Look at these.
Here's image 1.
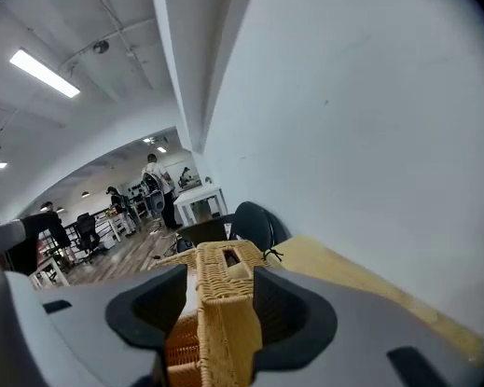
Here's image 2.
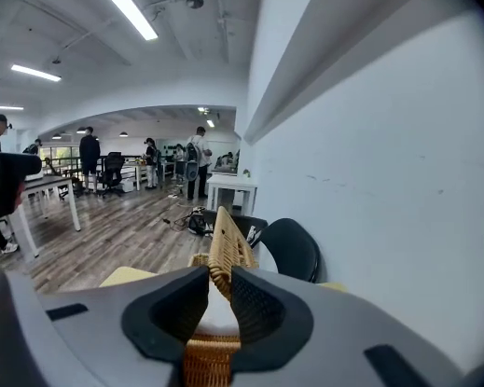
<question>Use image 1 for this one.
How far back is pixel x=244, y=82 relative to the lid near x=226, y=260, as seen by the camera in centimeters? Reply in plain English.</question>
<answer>That's about 11.2cm.</answer>
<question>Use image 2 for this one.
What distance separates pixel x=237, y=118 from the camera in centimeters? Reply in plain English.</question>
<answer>259.1cm or so.</answer>
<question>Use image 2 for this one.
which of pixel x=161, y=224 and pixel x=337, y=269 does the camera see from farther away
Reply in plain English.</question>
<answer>Looks like pixel x=161, y=224.</answer>
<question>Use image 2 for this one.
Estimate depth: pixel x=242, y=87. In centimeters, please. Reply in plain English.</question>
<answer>The camera is 245.1cm from pixel x=242, y=87.</answer>
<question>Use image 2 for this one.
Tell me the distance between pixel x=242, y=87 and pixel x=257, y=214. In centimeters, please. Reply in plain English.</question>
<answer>Looks like 248.4cm.</answer>
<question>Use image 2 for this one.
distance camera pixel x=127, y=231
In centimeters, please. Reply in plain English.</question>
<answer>Estimated at 147.9cm.</answer>
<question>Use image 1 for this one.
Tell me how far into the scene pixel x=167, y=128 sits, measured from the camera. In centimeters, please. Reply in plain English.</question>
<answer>Somewhere near 244.2cm.</answer>
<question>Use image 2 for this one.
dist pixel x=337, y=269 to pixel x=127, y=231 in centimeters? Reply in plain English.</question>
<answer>My estimate is 214.5cm.</answer>
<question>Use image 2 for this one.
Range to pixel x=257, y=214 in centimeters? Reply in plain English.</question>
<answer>154.1cm, roughly.</answer>
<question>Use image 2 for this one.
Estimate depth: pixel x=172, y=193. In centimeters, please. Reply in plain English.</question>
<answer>Estimated at 348.5cm.</answer>
